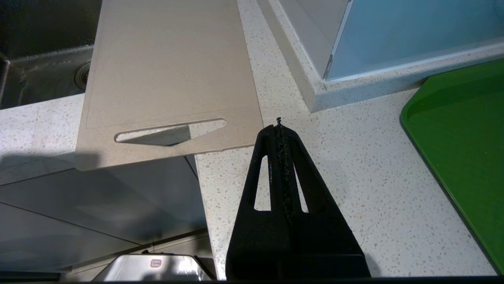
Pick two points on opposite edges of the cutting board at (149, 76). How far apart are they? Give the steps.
True span ≈ 26.7 cm
Edge pixels: (87, 86), (249, 62)
Span in the image = √((249 - 87)² + (86 - 62)²) = 164 px
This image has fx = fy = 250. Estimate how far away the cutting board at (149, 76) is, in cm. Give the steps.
Distance from the camera = focal length × true span / span in the image = 250 × 26.7 / 164 = 40.7 cm
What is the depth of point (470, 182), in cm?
29.8
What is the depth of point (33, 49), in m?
0.706
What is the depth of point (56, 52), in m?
0.723
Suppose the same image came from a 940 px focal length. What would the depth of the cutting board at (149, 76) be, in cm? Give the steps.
Distance from the camera = focal length × true span / span in the image = 940 × 26.7 / 164 = 153.0 cm
